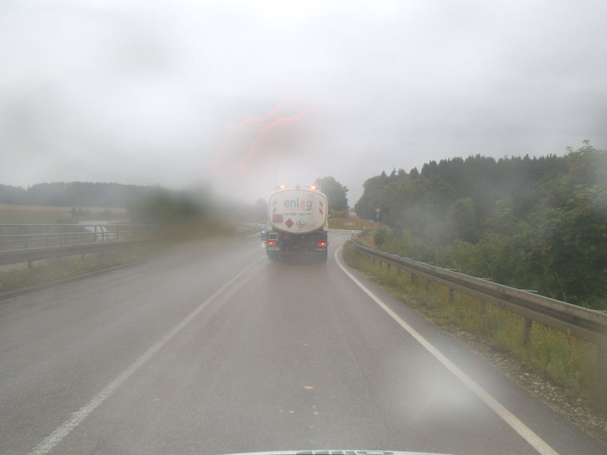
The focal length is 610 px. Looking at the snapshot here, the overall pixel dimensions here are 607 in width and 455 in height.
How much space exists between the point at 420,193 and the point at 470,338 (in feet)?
130

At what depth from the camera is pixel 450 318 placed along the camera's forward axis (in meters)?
10.5

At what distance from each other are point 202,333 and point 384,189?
16.2 metres

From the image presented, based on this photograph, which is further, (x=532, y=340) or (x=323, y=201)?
(x=323, y=201)

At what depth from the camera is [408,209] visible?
48.1m

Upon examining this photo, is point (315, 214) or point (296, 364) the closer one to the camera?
point (296, 364)

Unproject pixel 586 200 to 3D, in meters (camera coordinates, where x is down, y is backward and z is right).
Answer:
(-0.64, -14.96, 6.95)

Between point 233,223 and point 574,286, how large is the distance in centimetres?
1240

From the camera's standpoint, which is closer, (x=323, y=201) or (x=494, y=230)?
(x=494, y=230)

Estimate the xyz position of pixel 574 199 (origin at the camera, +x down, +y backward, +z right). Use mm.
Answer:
(-623, -14281, 6361)

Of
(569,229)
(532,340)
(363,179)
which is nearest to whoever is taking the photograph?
(532,340)

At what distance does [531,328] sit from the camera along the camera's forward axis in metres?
8.11

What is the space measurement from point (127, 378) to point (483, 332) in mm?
5167

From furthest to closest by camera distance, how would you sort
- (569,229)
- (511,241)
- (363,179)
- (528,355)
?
(363,179), (511,241), (569,229), (528,355)

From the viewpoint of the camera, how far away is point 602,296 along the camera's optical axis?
14486 mm

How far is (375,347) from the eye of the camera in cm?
774

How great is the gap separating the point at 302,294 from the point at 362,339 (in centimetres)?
1568

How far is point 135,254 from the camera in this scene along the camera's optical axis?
24397 mm

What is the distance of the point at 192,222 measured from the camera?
7365cm

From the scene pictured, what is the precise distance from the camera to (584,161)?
1549 centimetres

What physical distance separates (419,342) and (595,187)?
26.1 ft

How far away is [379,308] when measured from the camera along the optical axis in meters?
11.4

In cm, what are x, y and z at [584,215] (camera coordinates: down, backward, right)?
(-26, -1424, 658)
